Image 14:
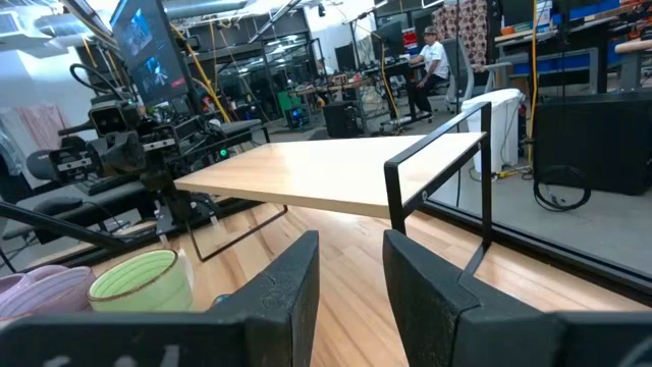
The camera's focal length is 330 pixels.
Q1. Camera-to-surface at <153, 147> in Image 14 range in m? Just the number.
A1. 0.549

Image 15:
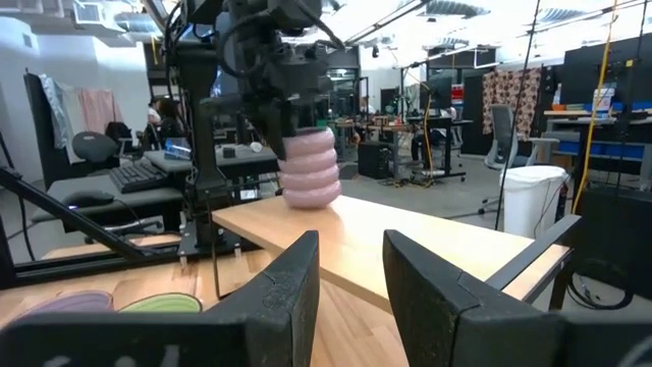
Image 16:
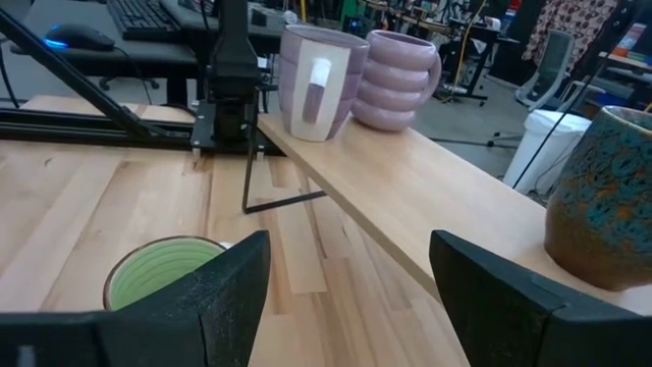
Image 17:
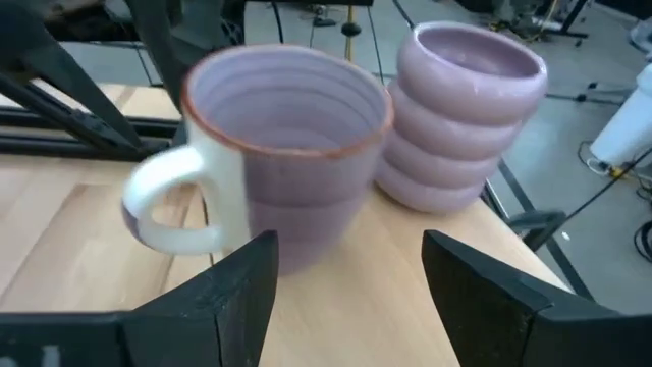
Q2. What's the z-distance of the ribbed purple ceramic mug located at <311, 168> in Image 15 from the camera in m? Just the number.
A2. 0.465

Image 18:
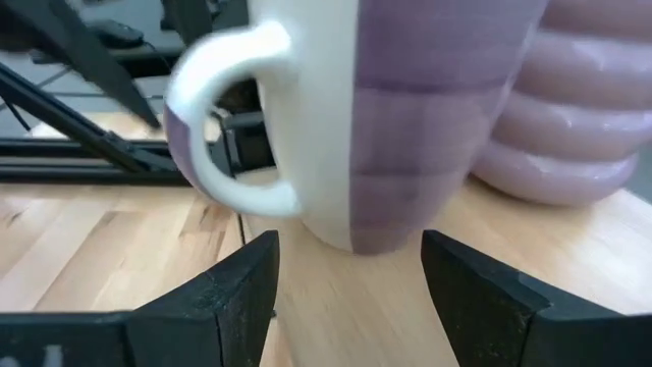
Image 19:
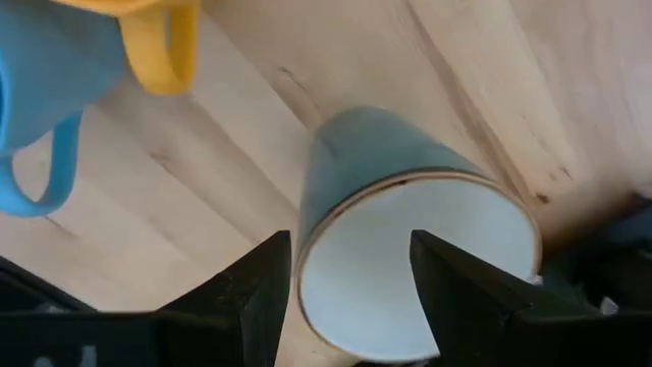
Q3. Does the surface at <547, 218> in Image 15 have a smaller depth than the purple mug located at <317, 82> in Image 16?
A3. no

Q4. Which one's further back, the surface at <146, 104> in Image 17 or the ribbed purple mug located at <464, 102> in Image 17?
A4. surface at <146, 104> in Image 17

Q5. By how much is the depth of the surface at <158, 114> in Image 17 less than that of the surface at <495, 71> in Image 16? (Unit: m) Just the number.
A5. 4.489

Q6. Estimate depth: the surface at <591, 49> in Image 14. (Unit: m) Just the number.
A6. 2.320

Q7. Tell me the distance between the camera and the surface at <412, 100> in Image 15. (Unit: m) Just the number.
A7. 4.955

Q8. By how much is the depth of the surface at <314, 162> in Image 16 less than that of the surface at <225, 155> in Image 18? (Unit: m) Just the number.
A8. 0.082

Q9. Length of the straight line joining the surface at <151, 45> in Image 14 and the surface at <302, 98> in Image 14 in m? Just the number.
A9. 4.264

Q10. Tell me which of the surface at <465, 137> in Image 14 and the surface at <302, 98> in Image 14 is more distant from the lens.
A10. surface at <302, 98> in Image 14

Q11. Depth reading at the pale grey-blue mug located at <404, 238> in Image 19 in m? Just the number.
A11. 0.116

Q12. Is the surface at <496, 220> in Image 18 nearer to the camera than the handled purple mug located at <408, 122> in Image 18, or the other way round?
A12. handled purple mug located at <408, 122> in Image 18

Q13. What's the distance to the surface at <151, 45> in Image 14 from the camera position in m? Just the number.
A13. 1.080

